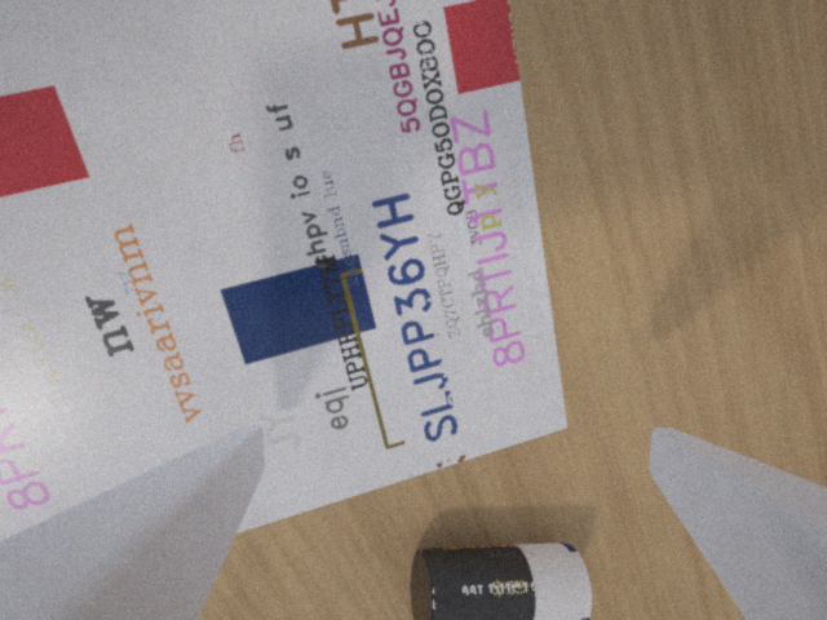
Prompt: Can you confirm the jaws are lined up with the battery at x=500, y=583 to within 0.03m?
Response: No.

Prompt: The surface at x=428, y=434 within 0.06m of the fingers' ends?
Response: Yes.

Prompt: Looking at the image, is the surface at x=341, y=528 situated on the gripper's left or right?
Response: left

